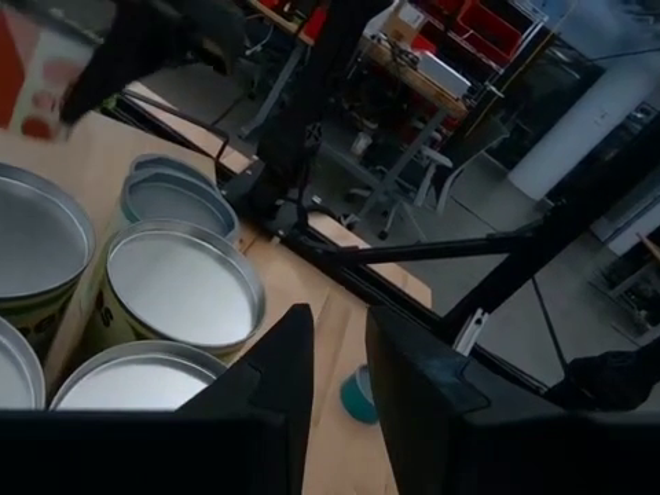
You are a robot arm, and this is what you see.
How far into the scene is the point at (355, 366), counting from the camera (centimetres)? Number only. 59
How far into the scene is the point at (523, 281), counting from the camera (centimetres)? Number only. 65
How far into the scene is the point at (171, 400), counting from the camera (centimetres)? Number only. 14
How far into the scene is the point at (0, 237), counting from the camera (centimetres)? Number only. 14
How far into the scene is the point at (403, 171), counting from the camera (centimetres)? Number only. 305
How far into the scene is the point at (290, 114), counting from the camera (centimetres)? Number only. 60
